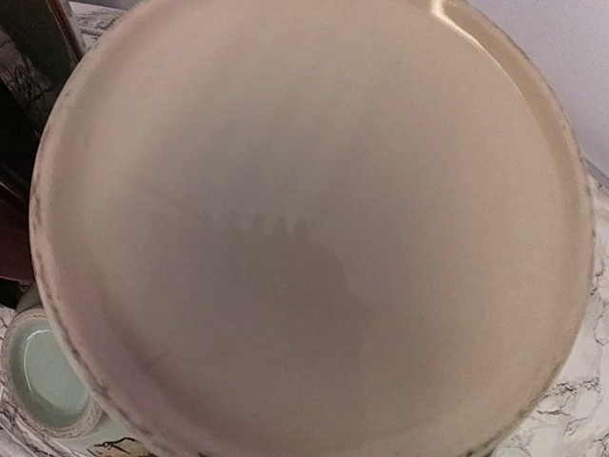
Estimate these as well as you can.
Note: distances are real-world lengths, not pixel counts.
| point-to-point distance the spot at column 42, row 336–the spot at column 30, row 387 | 2.4 cm |
| the spot at column 42, row 336 observed depth | 9.4 cm |
| far object the spot at column 74, row 430 vs the spot at column 520, row 435 | the spot at column 520, row 435 |
| range to the spot at column 30, row 387 | 8.9 cm |
| measured depth of the spot at column 116, row 429 | 9.8 cm |
